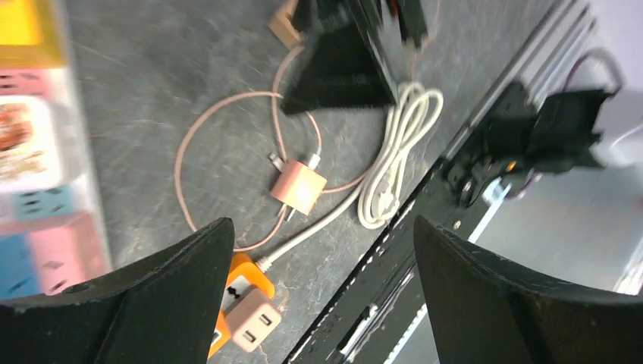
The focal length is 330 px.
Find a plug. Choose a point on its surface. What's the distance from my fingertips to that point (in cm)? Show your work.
Where the fingertips would meet: at (322, 224), depth ~ 14.9 cm
Plug: at (253, 318), depth ~ 26.9 cm
Forward = object depth - fingertip depth = 26.9 - 14.9 = 12.0 cm
Right of the fingertips ~ -5.8 cm
Down from the fingertips ~ 9.3 cm
Distance = sqrt(forward**2 + right**2 + down**2) = sqrt(12.0**2 + (-5.8)**2 + 9.3**2) = 16.3 cm
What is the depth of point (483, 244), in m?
0.480
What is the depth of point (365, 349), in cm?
40.6
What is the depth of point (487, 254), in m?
0.099
